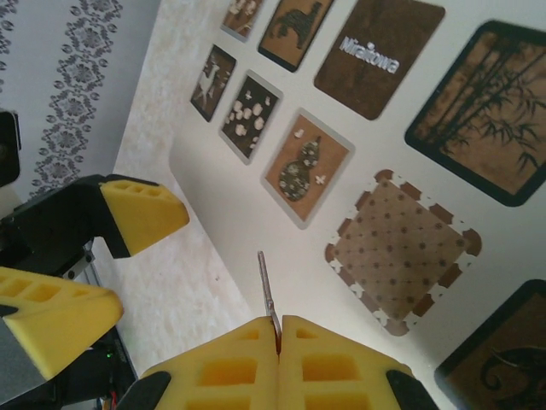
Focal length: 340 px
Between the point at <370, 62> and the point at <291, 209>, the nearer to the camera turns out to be the point at <370, 62>.
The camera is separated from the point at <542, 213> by 7.8 cm.
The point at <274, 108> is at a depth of 15.5 cm.
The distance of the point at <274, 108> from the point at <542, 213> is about 11.0 cm.
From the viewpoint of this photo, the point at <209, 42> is 39.0 cm away.
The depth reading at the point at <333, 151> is 12.6 cm.
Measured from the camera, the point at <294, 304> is 13.1 cm away.
